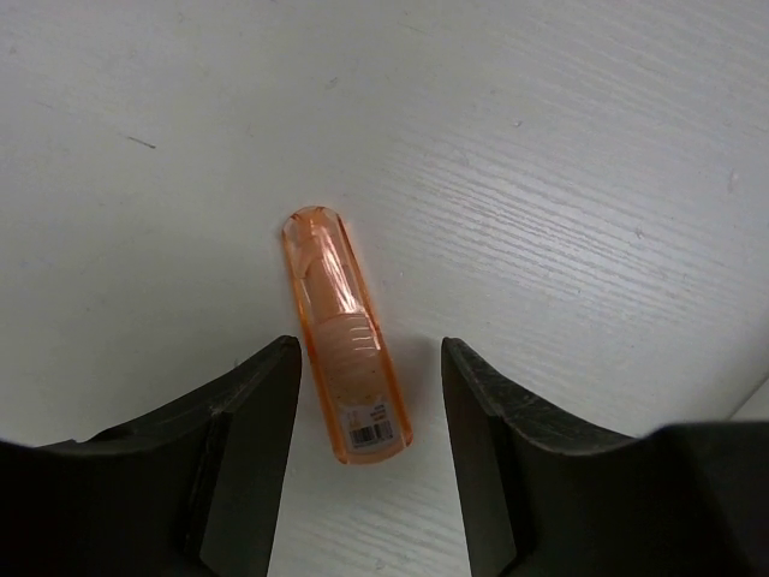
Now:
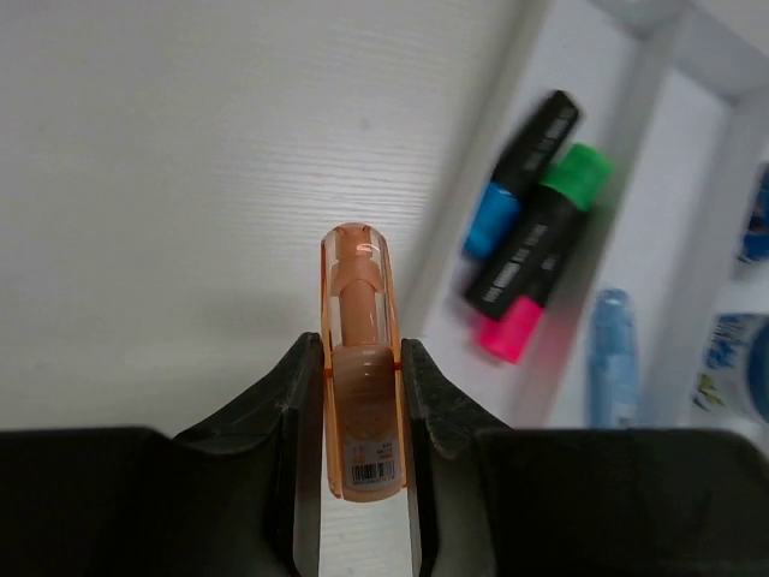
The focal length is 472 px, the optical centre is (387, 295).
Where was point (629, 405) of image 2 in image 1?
out of view
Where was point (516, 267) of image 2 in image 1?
out of view
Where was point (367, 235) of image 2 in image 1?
moved
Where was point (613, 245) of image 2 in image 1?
out of view
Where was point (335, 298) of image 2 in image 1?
moved
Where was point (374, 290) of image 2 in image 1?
moved
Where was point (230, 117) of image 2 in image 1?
[559, 128]
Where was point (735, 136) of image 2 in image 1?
out of view
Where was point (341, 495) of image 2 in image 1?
moved
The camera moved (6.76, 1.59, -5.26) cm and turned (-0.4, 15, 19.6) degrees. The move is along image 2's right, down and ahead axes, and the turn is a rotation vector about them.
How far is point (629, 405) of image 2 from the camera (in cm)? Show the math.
Match in image 1: out of view, so can't triangulate
Estimated depth ≈ 26.1 cm
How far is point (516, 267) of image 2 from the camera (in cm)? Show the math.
Match in image 1: out of view, so can't triangulate
Estimated depth ≈ 23.1 cm
